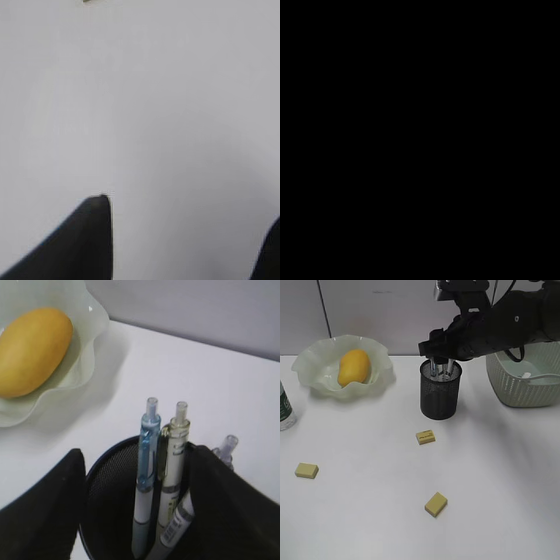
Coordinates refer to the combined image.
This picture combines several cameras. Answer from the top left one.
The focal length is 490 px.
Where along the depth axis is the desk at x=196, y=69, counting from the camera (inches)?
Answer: roughly 12.7 in
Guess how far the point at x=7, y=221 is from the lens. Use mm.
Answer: roughly 313 mm
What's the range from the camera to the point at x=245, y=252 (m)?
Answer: roughly 0.295 m
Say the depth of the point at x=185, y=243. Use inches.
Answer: roughly 11.8 in
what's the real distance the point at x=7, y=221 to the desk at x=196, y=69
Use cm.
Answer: roughly 15.2 cm
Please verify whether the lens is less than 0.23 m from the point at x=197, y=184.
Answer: no
